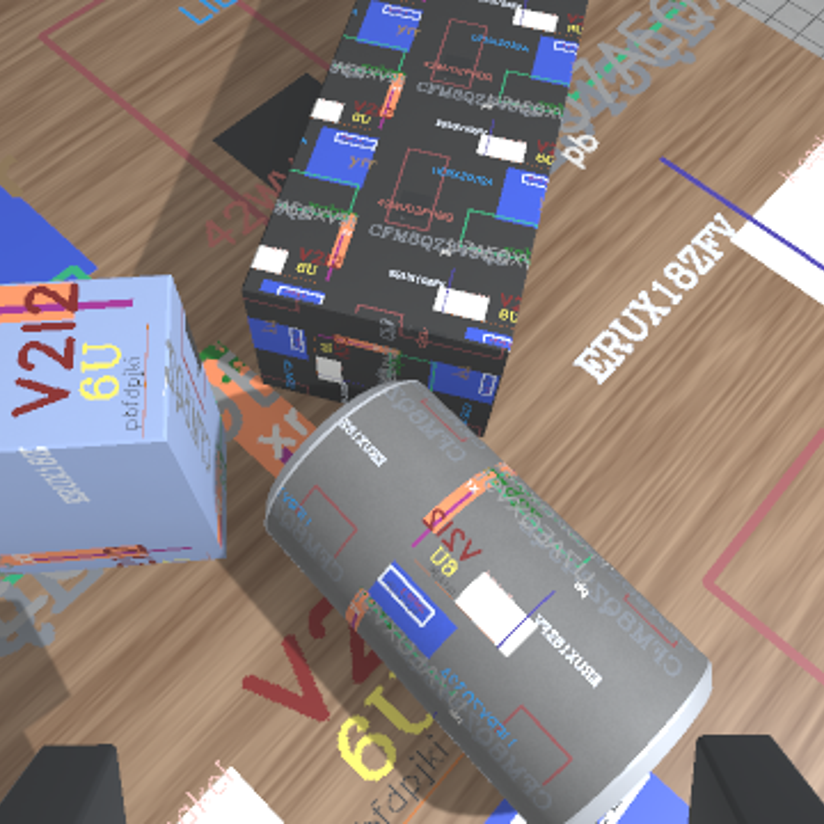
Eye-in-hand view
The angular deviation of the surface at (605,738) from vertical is 72 degrees.
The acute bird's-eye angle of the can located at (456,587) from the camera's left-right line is 47 degrees.
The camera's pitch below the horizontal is 64 degrees.
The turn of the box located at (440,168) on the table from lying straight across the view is 76 degrees.
